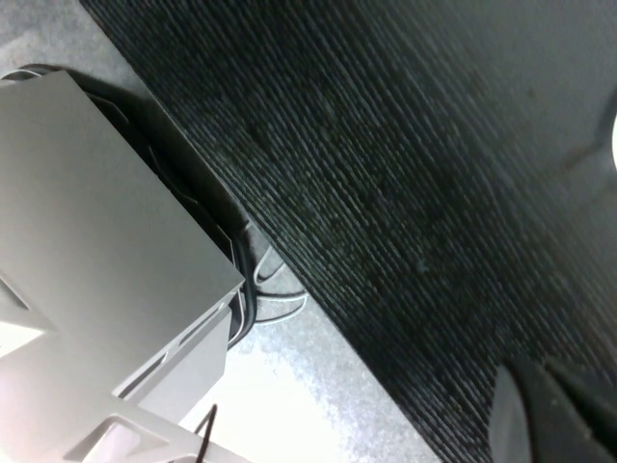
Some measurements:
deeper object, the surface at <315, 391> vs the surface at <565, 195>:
surface at <315, 391>
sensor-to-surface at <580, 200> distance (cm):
36.9
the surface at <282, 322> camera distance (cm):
119.6
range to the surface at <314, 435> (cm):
123.7
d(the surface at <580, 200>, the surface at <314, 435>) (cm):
98.5
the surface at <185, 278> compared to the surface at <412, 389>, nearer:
surface at <412, 389>
